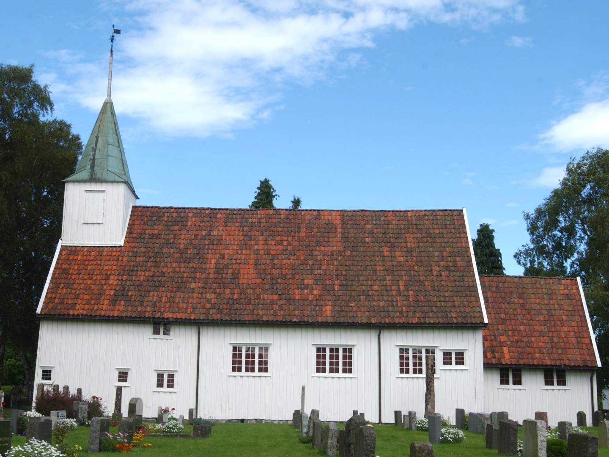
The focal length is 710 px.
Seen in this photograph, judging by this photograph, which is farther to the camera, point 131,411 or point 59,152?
point 59,152

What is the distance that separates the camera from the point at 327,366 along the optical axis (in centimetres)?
2757

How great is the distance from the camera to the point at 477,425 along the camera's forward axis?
2294 cm

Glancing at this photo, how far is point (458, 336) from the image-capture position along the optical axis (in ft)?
90.7

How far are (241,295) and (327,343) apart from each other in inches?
152

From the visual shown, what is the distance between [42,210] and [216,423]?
681 inches

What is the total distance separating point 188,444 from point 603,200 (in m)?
35.4

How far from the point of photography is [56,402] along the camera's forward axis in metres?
24.6

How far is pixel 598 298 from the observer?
3882 cm

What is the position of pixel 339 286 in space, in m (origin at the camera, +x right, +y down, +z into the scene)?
(1.39, 2.31, 28.66)

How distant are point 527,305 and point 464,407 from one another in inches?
220

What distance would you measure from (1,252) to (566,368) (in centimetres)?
2662

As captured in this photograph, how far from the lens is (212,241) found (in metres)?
30.5

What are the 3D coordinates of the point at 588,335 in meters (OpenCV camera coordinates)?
(11.45, 4.32, 29.11)

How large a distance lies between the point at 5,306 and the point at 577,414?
1048 inches

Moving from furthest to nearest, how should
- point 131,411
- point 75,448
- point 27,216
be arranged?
point 27,216 > point 131,411 > point 75,448

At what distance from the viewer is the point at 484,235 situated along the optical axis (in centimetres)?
4948

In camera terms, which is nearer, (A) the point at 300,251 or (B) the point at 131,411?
(B) the point at 131,411

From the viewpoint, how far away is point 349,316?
90.3ft

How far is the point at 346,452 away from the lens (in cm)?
1557

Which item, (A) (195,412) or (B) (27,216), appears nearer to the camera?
(A) (195,412)

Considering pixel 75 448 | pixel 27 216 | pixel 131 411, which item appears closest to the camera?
pixel 75 448

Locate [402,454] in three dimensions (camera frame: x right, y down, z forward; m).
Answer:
(2.32, 5.34, 16.99)
